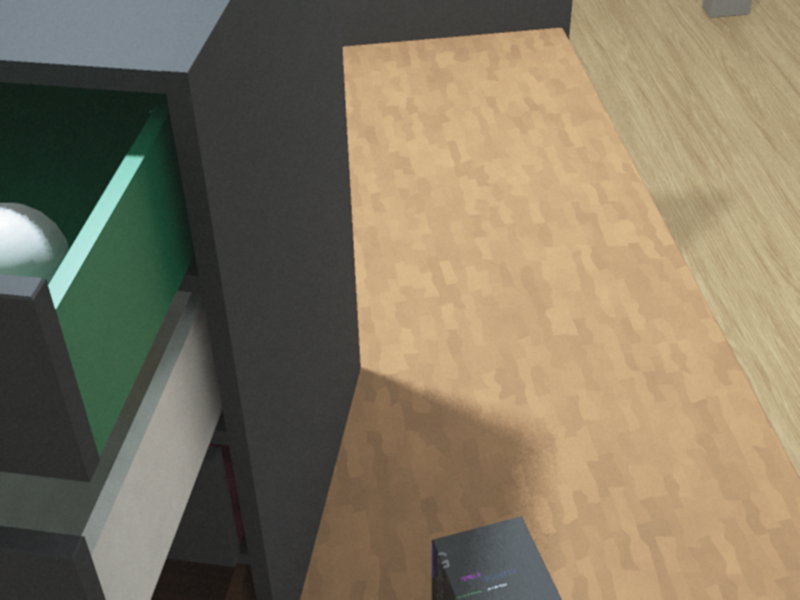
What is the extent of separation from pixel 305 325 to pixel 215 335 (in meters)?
0.182

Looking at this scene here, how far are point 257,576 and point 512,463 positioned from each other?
27.8 cm

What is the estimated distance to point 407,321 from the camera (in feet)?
3.483

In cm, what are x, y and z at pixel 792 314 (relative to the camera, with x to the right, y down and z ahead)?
(71.5, 2.6, 204.6)

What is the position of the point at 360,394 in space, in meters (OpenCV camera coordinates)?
(-0.035, 0.083, 0.992)

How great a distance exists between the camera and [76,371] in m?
0.441

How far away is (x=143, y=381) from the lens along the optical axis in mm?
664

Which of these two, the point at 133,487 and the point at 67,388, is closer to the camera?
the point at 67,388

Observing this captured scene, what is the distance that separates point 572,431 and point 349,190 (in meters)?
0.282

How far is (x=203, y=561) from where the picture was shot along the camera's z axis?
706mm

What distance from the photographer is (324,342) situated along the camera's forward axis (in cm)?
83.6

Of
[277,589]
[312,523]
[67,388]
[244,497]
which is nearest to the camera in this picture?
[67,388]

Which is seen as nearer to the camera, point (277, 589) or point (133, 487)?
point (133, 487)

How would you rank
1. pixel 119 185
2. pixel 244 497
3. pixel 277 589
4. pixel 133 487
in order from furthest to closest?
pixel 277 589 > pixel 244 497 > pixel 133 487 > pixel 119 185

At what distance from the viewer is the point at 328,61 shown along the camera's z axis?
29.87 inches

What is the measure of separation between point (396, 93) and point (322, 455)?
0.624 m

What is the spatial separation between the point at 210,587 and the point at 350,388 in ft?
0.718

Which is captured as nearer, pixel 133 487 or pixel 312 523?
pixel 133 487

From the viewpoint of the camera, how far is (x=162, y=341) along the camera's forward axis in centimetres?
68.9

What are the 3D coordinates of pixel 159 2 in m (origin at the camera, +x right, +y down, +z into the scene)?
(-0.114, -0.140, 0.531)

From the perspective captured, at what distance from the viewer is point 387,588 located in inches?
33.13

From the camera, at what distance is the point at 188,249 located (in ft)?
1.848

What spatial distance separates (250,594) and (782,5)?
2622 mm
